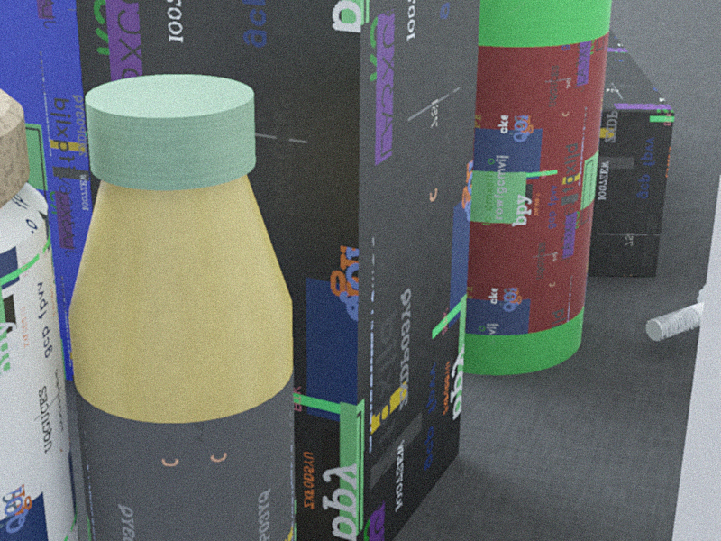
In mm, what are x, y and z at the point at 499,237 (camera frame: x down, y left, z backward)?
(-11, -45, -393)

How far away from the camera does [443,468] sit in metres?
0.353

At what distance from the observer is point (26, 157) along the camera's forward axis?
214mm

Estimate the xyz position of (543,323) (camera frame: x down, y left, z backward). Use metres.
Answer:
(0.018, -0.062, -0.409)

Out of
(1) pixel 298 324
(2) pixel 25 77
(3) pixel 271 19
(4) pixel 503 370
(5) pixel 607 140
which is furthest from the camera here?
(5) pixel 607 140

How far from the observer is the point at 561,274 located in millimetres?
406

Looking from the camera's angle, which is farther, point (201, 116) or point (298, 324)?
point (298, 324)

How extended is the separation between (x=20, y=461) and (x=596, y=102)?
0.240 metres

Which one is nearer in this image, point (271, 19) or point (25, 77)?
point (271, 19)

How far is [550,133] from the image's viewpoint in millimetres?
382

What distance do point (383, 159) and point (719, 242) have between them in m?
0.113

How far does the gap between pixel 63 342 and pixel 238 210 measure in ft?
0.653

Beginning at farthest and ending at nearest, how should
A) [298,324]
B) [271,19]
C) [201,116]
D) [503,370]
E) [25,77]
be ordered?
[503,370] → [25,77] → [298,324] → [271,19] → [201,116]

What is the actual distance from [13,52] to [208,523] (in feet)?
0.629

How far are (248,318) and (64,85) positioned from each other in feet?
0.560

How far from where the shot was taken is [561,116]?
38.1cm

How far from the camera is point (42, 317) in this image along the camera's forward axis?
0.216 metres

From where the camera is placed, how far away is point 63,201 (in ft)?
1.242

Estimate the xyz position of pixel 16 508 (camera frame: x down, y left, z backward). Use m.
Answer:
(0.043, 0.062, -0.217)

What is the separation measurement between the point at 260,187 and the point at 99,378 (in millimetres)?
69

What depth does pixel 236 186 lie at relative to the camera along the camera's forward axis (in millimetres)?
219

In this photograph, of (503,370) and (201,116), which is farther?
(503,370)

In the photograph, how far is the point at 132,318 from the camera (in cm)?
21.5
